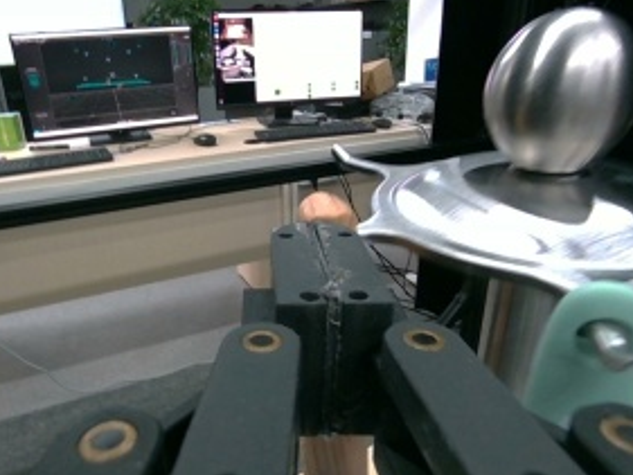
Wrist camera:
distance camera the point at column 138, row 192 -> Approximately 3.3 feet.
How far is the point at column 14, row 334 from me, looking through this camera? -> Depth: 6.2 feet.
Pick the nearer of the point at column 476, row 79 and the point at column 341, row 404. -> That's the point at column 341, row 404.
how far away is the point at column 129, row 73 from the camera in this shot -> Estimated at 5.6 feet.
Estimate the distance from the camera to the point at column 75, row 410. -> Roughly 5.0 feet.
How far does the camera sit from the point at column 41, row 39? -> Around 5.0 feet.
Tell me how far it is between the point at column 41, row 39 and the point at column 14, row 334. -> Around 3.8 feet, point to point.
